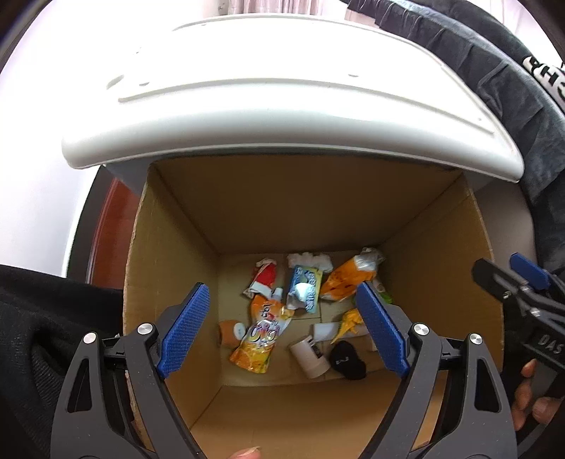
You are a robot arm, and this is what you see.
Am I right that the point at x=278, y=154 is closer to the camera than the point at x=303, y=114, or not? No
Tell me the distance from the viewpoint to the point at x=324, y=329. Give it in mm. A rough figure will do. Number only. 387
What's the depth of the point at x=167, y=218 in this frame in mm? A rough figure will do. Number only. 208
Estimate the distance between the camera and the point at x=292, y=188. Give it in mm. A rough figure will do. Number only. 224
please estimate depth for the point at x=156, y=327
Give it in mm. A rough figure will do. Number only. 72
